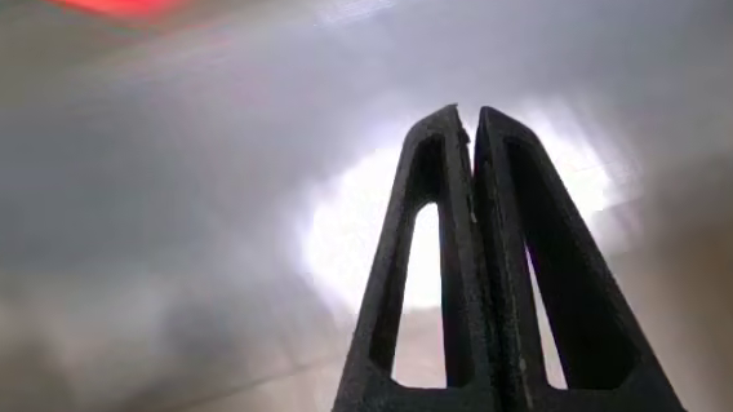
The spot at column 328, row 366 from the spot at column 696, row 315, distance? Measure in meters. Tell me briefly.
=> Straight line: 0.517 m.
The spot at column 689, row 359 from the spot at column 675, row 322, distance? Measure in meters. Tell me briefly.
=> 0.053 m or so.
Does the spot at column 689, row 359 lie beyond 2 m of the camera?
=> nope
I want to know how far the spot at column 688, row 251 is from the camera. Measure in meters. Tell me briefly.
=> Roughly 1.177 m.
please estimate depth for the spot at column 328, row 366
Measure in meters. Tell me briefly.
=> I'd estimate 1.162 m.
